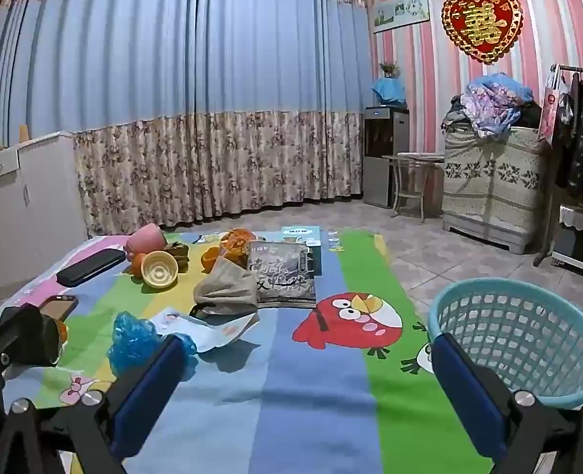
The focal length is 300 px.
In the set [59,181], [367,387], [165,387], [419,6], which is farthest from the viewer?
[419,6]

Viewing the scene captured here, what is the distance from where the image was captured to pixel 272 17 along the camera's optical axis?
2.306 m

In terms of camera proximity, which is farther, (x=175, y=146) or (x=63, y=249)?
(x=175, y=146)

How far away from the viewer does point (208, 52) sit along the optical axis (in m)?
2.160

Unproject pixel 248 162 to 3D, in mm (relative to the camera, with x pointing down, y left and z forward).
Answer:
(-682, 400, 2667)

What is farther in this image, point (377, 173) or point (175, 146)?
point (377, 173)

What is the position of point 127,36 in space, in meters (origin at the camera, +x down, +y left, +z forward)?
(-1.660, 1.373, 1.766)

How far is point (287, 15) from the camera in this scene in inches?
92.77

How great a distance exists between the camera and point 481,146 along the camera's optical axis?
1.709 m

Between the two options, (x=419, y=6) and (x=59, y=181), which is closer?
(x=59, y=181)

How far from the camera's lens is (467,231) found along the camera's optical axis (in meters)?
1.976

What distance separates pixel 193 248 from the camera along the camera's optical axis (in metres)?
0.590

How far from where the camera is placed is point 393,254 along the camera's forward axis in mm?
1762

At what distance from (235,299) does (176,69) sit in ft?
8.026

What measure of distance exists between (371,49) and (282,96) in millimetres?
1331

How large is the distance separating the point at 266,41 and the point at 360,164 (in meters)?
1.649

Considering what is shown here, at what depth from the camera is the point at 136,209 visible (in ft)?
7.425

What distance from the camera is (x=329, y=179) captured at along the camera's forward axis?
308.3 centimetres

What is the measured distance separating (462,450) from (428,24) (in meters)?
3.261

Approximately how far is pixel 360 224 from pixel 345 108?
1384mm

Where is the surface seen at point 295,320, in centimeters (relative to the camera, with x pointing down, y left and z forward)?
(10.0, -0.4, 35.0)

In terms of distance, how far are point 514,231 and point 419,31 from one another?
2.161 metres

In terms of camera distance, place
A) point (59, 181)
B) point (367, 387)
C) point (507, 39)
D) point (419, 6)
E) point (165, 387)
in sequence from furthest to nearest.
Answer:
point (419, 6) > point (507, 39) > point (59, 181) > point (367, 387) > point (165, 387)
